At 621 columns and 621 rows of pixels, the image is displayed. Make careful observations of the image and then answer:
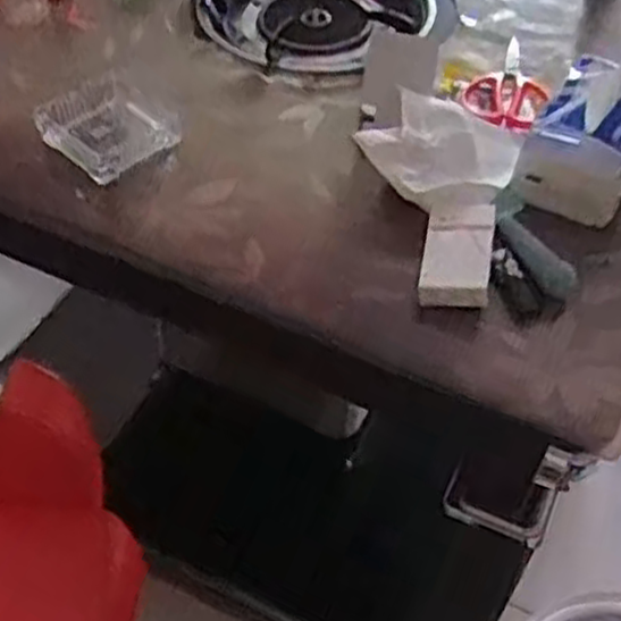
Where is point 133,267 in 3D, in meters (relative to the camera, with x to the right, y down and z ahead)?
(-0.150, -0.037, 0.741)

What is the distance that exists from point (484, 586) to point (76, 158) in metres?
0.691

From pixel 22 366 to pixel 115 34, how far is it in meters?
0.396

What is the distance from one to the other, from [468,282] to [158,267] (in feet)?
0.833

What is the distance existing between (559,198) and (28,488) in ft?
1.847

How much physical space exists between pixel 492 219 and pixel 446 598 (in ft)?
1.823

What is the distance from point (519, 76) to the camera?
3.012 feet

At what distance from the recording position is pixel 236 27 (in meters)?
1.005

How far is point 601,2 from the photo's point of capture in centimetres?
100.8

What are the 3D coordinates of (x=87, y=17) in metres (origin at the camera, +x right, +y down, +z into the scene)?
(-0.251, -0.330, 0.979)

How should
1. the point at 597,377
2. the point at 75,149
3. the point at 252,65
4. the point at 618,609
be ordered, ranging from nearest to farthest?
the point at 597,377 → the point at 75,149 → the point at 252,65 → the point at 618,609

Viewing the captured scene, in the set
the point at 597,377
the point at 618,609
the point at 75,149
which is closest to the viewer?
the point at 597,377

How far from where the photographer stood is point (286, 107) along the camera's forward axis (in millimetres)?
899

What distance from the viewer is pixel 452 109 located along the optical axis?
0.831 metres

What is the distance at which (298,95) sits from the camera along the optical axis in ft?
2.951

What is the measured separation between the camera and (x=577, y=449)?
0.647 meters

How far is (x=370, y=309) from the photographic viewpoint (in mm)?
686

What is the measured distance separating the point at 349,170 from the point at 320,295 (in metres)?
0.123

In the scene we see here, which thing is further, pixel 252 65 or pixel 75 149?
pixel 252 65

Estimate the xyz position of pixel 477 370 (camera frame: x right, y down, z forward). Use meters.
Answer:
(0.126, 0.045, 0.674)

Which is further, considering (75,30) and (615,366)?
(75,30)

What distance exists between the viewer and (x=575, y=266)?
745 mm

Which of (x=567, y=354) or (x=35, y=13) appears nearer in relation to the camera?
(x=567, y=354)
